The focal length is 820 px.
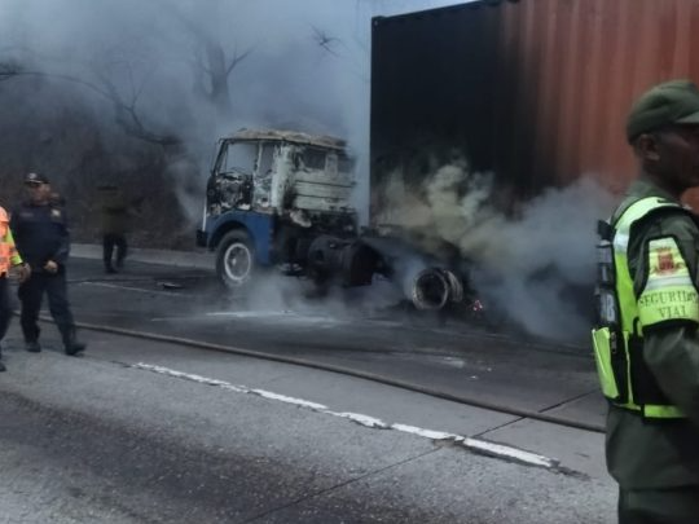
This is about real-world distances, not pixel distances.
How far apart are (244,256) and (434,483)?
23.7 feet

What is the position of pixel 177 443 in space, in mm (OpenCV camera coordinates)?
(-881, 932, 4221)

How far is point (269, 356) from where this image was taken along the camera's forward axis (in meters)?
6.15

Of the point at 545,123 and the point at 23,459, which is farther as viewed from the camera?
the point at 545,123

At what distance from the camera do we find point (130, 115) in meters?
17.4

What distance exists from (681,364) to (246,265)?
9.20 m

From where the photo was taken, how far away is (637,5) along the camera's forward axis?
258 inches

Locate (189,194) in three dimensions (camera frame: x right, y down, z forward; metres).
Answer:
(-3.55, -1.50, 18.24)

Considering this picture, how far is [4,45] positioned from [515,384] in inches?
451

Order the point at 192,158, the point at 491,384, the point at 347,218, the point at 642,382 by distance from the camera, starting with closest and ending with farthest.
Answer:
the point at 642,382 < the point at 491,384 < the point at 347,218 < the point at 192,158

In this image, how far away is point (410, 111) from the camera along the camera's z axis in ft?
27.3

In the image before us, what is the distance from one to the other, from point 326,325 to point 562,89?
3.25 m

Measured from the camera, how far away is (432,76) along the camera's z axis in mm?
8085

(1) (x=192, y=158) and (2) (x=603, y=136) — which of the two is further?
(1) (x=192, y=158)

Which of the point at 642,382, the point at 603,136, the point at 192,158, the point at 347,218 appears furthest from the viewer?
the point at 192,158

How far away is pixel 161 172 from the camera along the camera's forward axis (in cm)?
1988

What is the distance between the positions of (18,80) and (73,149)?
2.62 metres

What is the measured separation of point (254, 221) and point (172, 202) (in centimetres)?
931

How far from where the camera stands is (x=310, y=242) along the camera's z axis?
997 cm

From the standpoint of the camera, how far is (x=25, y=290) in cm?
643

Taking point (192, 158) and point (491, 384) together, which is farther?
point (192, 158)

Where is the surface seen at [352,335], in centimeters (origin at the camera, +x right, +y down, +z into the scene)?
(3, 70, 770)

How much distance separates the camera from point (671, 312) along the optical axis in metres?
1.58
